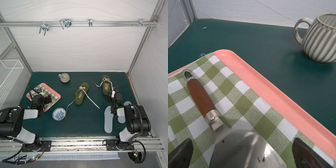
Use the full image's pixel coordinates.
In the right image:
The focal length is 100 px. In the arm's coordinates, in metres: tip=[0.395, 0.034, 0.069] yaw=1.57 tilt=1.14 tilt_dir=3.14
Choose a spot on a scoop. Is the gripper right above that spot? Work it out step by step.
Scoop: at (200, 95)
Spot straight below the gripper: (242, 154)
Offset right in the image ≈ -0.067 m
Offset up in the image ≈ 0.073 m
Image right, in the arm's axes = (cos(yaw), sin(yaw)) = (cos(1.57), sin(1.57)) = (0.001, 1.000)
Image up, in the arm's axes = (-sin(yaw), cos(yaw)) = (-1.000, 0.001)
Move = offset right · image right + offset up · image up = -0.067 · (0.001, 1.000) + 0.073 · (-1.000, 0.001) = (-0.073, -0.067) m
Target = tip + move = (0.395, 0.034) + (-0.073, -0.067) = (0.322, -0.033) m
Distance to move = √((-0.073)² + (-0.067)²) = 0.099 m
Lined up (within 0.02 m)? 0.099 ≥ 0.02, so no
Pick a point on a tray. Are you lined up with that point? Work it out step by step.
Tray: at (279, 101)
Spot straight below the gripper: (242, 154)
Offset right in the image ≈ 0.067 m
Offset up in the image ≈ 0.076 m
Image right, in the arm's axes = (cos(yaw), sin(yaw)) = (cos(1.57), sin(1.57)) = (0.001, 1.000)
Image up, in the arm's axes = (-sin(yaw), cos(yaw)) = (-1.000, 0.001)
Move = offset right · image right + offset up · image up = 0.067 · (0.001, 1.000) + 0.076 · (-1.000, 0.001) = (-0.076, 0.067) m
Target = tip + move = (0.395, 0.034) + (-0.076, 0.067) = (0.319, 0.101) m
Distance to move = √((-0.076)² + 0.067²) = 0.101 m
Lined up (within 0.02 m)? 0.101 ≥ 0.02, so no
